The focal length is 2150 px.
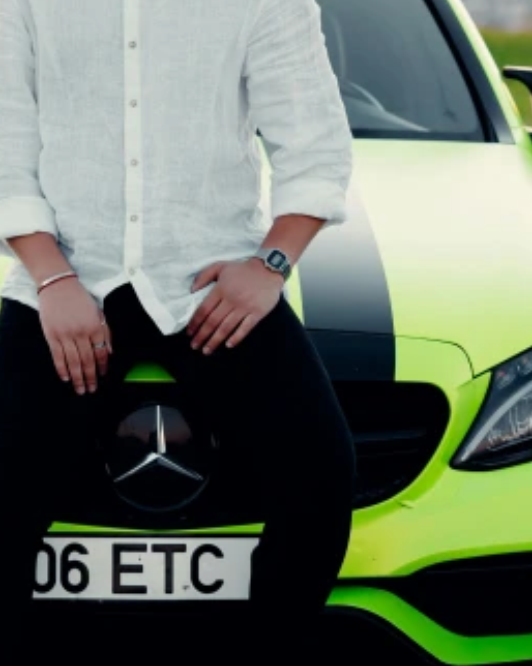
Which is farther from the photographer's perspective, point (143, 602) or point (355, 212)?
point (355, 212)

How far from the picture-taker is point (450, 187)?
13.6 feet

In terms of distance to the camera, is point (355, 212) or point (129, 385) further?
point (355, 212)

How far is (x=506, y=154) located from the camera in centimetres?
442

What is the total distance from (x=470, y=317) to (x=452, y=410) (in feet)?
0.64

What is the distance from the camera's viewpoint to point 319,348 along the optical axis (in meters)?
3.46

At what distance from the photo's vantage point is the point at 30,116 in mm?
3319

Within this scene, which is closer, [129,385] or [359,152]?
[129,385]

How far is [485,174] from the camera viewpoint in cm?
426

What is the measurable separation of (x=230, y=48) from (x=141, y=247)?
13.1 inches

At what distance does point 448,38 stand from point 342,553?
1.83m

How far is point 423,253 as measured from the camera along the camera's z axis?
3.77 m

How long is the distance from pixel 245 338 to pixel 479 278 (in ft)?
1.96

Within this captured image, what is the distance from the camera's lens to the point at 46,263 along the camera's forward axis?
10.7 feet

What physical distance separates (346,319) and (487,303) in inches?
10.1

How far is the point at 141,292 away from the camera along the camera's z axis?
3.27 metres

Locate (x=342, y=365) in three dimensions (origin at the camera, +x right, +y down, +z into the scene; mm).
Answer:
(122, 51, 3443)

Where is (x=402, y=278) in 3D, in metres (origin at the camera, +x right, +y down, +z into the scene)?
(0.23, -0.09, 3.66)

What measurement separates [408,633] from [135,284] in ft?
2.30

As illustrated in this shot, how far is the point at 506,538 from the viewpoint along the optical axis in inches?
134

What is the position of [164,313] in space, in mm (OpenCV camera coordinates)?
(-154, -30, 3270)
